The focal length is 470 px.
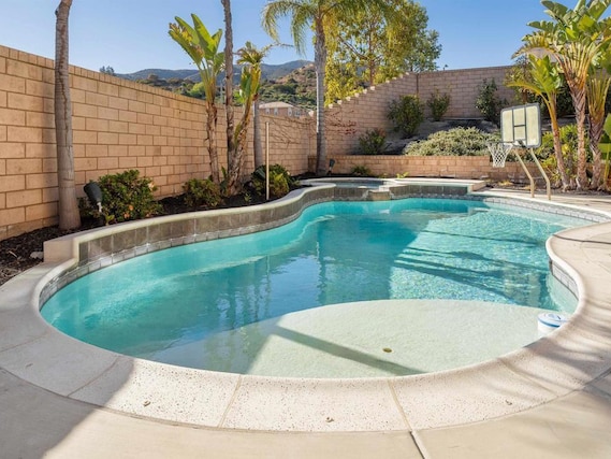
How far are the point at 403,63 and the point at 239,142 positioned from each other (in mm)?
20501

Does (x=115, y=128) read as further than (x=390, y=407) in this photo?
Yes

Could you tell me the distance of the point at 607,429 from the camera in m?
2.16

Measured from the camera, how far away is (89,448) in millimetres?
2064

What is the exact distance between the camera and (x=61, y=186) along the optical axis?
6.75m

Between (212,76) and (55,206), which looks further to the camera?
(212,76)

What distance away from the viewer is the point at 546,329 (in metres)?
3.85

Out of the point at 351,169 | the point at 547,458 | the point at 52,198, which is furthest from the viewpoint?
the point at 351,169

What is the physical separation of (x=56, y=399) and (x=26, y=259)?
3787 millimetres

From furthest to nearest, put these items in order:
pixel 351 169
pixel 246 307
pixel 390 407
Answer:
pixel 351 169
pixel 246 307
pixel 390 407

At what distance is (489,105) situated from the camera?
2195 centimetres

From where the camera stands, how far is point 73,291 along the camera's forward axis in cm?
549

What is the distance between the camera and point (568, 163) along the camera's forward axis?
46.2 ft

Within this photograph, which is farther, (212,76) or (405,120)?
(405,120)

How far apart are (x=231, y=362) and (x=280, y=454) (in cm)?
181

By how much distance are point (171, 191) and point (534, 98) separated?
53.4 feet

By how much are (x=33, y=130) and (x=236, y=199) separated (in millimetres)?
4930

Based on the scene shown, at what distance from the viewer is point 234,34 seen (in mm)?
10478

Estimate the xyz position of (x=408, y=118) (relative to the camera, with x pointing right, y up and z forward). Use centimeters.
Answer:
(483, 519, 2200)

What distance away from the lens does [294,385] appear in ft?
8.74

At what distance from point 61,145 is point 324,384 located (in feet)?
18.7

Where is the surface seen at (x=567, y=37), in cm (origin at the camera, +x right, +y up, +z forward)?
(633, 464, 1132)

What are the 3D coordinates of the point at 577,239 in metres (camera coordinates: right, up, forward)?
(3.98, -0.14, 6.86)
